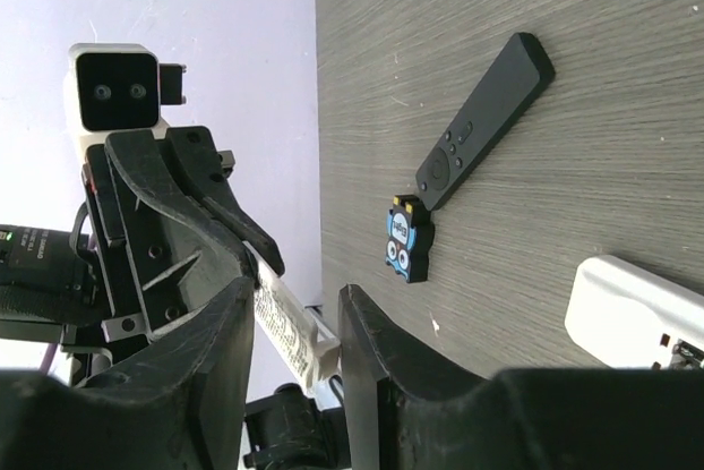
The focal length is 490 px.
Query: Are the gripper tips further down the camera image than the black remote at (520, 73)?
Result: yes
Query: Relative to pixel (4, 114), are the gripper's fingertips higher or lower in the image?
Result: lower
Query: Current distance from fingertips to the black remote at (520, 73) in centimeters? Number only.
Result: 21.5
